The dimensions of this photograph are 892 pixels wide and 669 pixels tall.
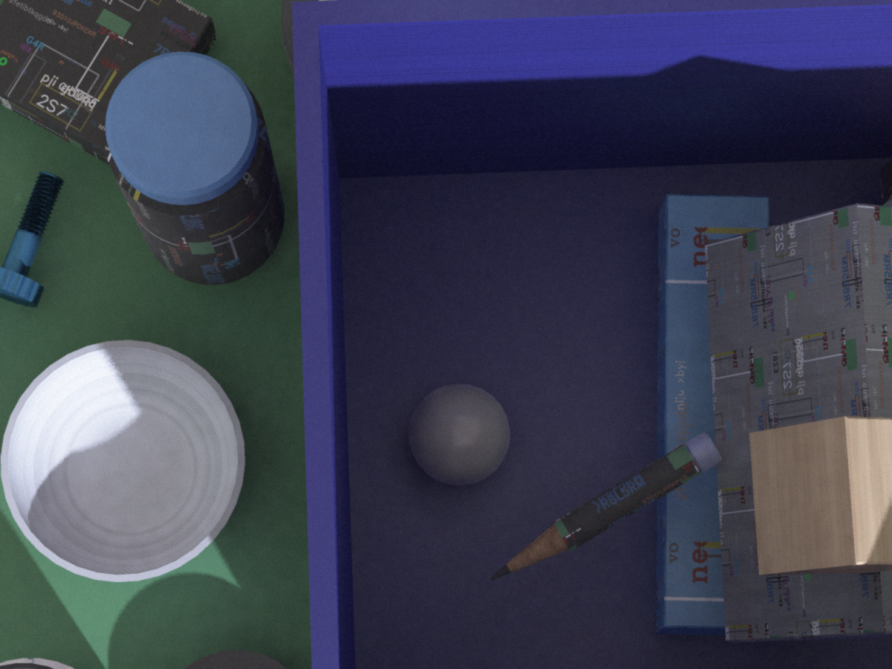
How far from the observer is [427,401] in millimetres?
1067

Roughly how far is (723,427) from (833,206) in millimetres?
144

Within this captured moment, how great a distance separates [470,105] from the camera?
101.4 cm

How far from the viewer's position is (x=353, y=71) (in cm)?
96.2

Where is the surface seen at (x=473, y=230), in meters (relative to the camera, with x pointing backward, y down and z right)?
(-1.114, -0.046, 0.012)

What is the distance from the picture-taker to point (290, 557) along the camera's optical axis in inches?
42.88

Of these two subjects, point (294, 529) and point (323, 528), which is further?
point (294, 529)

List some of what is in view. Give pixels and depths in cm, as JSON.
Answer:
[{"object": "box", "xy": [791, 369], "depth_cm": 99.1}, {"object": "bolt", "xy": [29, 243], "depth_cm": 109.5}]

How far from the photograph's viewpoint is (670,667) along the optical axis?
3.538 ft

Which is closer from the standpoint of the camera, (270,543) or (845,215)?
(845,215)

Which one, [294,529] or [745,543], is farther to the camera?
[294,529]

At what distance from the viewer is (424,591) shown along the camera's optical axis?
108.4cm

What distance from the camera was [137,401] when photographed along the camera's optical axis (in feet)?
3.60

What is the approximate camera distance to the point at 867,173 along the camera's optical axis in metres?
1.12

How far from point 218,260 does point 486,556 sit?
170 millimetres

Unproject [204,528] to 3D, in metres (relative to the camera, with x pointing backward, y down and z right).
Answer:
(-1.072, 0.082, -0.102)

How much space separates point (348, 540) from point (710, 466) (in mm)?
152

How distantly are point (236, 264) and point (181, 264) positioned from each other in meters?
0.02
